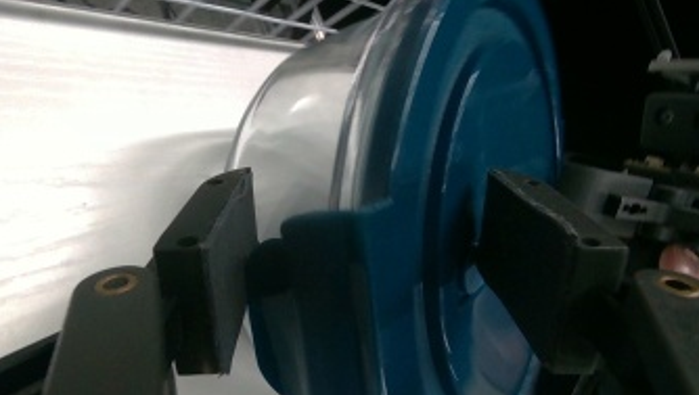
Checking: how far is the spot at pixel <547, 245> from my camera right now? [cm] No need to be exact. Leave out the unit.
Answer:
9
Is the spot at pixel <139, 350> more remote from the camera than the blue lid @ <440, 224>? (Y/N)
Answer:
N
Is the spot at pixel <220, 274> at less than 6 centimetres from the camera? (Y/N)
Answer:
N
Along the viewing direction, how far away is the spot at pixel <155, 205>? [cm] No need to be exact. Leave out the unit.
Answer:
35
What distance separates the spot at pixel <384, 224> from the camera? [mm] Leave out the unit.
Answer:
83
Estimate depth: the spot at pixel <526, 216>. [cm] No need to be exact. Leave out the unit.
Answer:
9
